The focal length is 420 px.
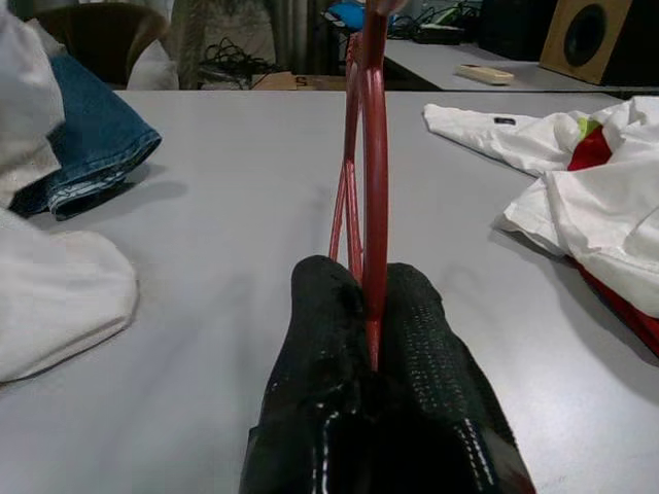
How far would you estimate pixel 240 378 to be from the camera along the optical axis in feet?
0.68

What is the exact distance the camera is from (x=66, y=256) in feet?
0.69

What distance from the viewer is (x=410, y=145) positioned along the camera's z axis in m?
0.50

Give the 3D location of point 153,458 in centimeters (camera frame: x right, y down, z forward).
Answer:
(-7.1, 8.9, 17.2)

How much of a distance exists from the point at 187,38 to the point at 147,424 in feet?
4.08

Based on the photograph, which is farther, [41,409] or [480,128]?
[480,128]

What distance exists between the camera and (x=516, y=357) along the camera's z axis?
22.8cm

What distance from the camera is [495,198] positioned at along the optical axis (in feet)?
1.29

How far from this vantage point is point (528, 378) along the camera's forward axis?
216mm

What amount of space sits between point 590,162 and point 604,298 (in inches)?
5.59

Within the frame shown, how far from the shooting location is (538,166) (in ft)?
1.44

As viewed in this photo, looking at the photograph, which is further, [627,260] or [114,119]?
[114,119]

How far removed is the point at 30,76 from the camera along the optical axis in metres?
0.26

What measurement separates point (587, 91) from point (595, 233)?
64.7 cm

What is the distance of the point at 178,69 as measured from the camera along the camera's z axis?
1.22 metres

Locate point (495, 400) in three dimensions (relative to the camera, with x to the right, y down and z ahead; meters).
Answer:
(0.025, 0.024, 0.063)

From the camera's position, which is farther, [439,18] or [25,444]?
[439,18]

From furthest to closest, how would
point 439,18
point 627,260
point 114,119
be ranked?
point 439,18 → point 114,119 → point 627,260

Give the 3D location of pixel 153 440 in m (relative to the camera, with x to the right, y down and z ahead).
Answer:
(-0.074, 0.084, 0.178)

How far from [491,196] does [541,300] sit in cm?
15.0

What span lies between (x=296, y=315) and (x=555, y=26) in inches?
43.21

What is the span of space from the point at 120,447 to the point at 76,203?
0.792 ft

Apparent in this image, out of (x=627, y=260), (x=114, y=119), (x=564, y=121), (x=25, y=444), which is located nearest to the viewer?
(x=25, y=444)
